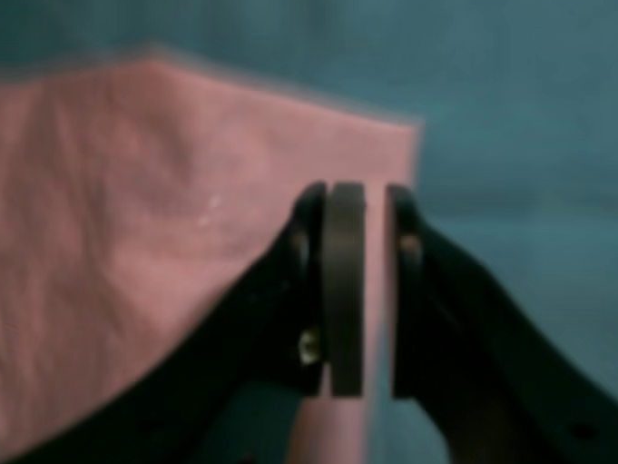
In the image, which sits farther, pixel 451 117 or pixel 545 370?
pixel 451 117

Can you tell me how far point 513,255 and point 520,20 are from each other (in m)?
0.079

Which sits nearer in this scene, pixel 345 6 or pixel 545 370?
pixel 545 370

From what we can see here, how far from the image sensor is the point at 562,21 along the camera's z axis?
0.514 ft

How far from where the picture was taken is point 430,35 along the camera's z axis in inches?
6.66

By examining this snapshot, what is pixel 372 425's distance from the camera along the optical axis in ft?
0.544

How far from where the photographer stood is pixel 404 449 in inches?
6.36

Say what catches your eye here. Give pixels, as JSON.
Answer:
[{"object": "T-shirt", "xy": [86, 253]}]

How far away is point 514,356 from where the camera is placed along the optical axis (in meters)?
0.064

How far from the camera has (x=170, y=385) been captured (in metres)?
0.065

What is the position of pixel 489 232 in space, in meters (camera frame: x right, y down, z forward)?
(0.060, 0.000, 0.159)

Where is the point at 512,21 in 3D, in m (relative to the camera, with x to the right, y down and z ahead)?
(0.068, -0.071, 0.162)

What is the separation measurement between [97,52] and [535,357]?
20.4cm

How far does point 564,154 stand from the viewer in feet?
0.505

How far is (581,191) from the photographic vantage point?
0.497 ft

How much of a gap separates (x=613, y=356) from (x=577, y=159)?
2.50 inches

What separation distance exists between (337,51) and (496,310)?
13.1 centimetres
